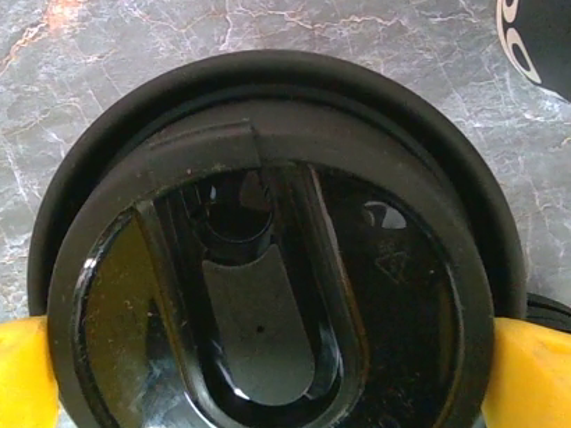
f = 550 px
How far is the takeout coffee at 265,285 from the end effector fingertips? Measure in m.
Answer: 0.017 metres
